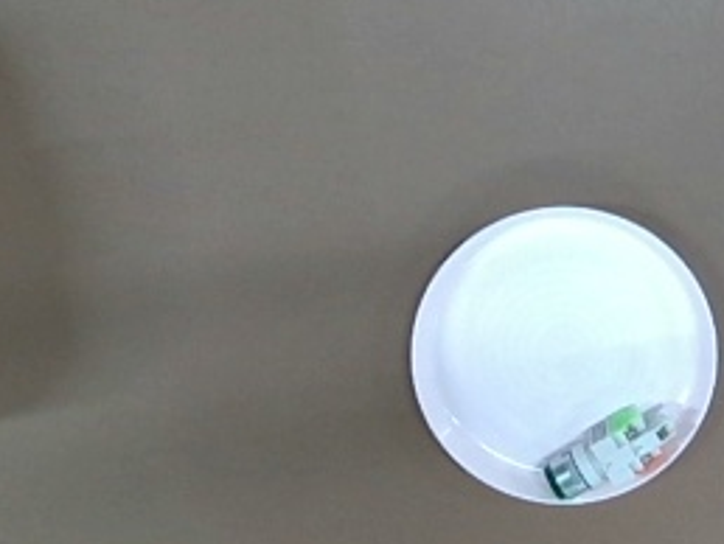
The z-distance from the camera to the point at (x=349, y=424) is 69.8 centimetres.
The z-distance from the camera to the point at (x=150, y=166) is 69.1 centimetres.
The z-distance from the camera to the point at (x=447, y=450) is 67.0 centimetres.
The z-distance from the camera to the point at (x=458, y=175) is 65.8 centimetres.
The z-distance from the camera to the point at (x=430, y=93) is 65.2 centimetres.
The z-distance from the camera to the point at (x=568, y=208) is 63.7 centimetres.
